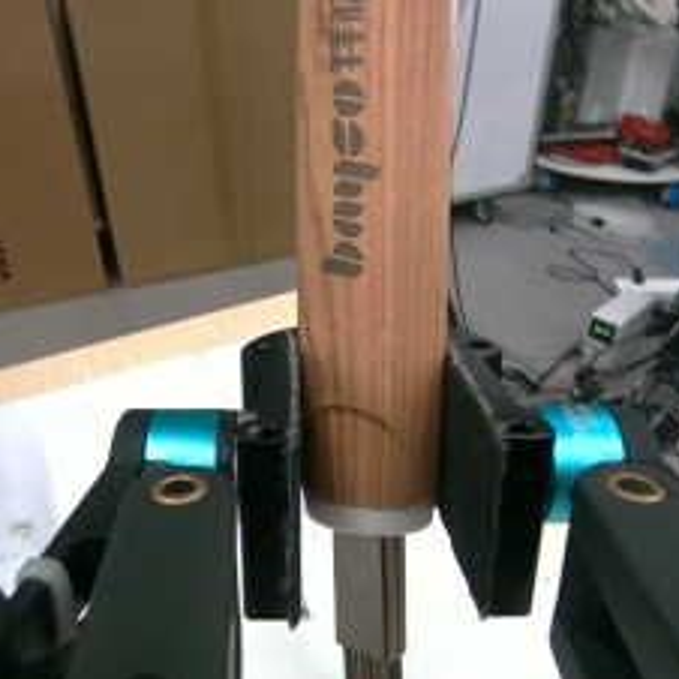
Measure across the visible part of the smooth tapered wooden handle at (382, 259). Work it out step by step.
True size ≈ 2.1 cm
Endpoints: (298, 259), (446, 259)
Size in the image = 446 - 298 = 148 px
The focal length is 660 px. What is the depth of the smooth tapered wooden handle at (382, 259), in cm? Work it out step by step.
Depth = focal length · true size / size in the image = 660 · 2.1 / 148 = 9.4 cm
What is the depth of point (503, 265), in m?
2.324
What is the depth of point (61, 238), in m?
2.036
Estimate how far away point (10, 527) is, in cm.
51.6
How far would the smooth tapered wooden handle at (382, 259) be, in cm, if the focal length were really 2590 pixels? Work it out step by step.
Depth = focal length · true size / size in the image = 2590 · 2.1 / 148 = 36.8 cm
